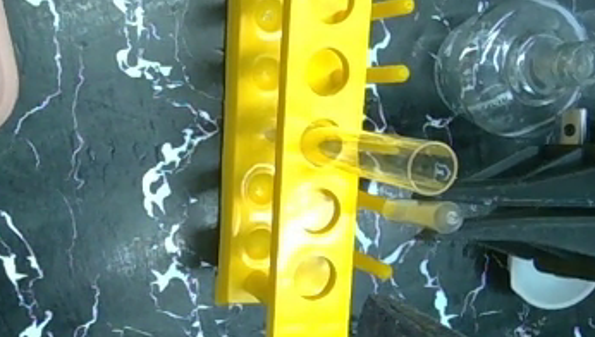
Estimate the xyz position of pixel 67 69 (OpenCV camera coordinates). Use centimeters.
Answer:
(-12.3, -5.4, 39.0)

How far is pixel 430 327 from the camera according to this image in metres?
0.124

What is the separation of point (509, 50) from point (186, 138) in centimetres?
17.9

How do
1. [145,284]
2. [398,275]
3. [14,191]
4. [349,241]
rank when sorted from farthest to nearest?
1. [398,275]
2. [145,284]
3. [14,191]
4. [349,241]

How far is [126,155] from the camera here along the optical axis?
1.336 feet

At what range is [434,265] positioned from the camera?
1.605 feet

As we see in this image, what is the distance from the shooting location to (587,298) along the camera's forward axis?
536mm

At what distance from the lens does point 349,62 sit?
35.1 cm

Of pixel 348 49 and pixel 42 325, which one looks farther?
pixel 42 325

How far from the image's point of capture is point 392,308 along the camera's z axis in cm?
13.7

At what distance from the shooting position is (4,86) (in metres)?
0.274

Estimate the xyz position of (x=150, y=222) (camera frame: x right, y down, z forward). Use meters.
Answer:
(-0.084, 0.031, 0.417)

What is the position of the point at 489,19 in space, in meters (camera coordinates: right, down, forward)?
(0.101, -0.080, 0.438)

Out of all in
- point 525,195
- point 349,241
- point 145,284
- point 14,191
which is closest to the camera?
point 525,195

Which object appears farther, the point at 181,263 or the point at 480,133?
the point at 480,133

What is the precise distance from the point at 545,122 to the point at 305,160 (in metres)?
0.165

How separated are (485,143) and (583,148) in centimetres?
13.5

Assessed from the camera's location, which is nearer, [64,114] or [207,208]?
[64,114]

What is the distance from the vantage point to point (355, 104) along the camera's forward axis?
35.5 centimetres

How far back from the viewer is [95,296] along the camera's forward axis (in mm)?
409

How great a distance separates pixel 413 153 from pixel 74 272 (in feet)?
0.648

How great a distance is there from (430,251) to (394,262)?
2.5 centimetres

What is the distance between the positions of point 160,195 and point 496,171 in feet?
0.573
